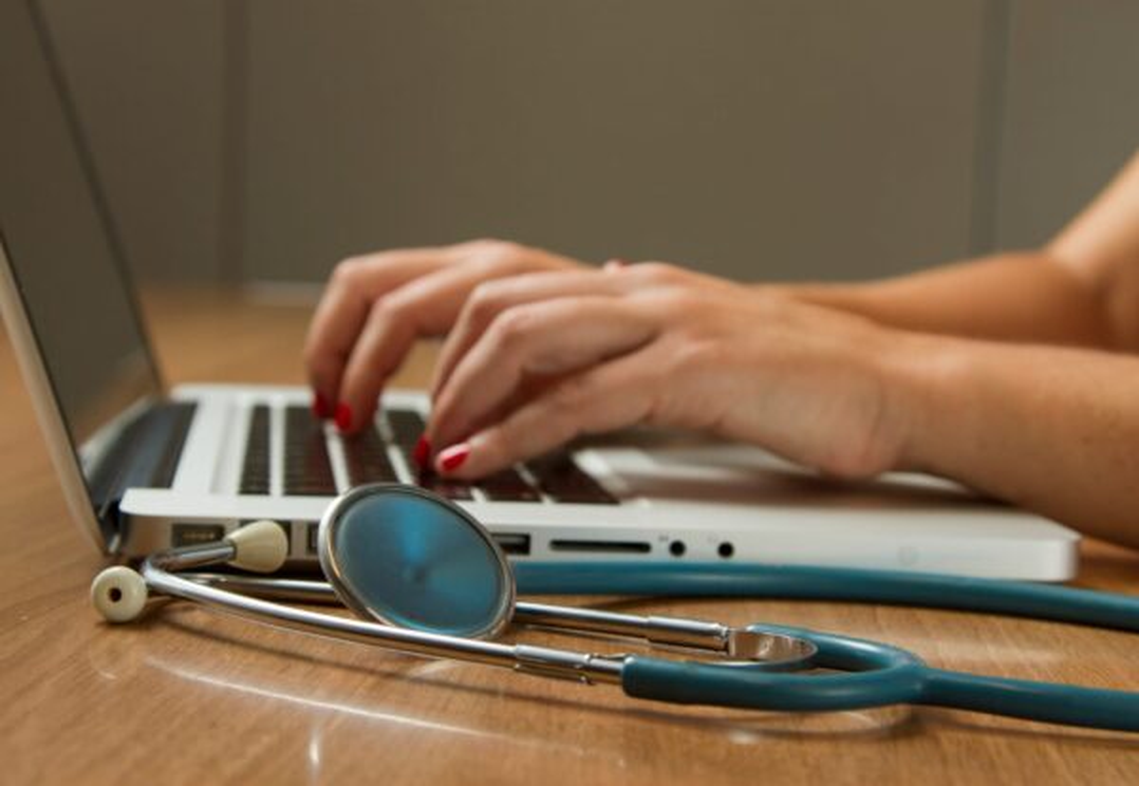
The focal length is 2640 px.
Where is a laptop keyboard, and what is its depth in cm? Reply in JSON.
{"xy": [384, 469], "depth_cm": 78.7}
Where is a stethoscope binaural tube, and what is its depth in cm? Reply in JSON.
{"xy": [416, 589], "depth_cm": 59.5}
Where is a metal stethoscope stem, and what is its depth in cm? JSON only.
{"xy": [454, 648], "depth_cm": 56.6}
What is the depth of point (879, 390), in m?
0.775
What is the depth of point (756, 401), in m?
0.769
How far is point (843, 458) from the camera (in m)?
0.773
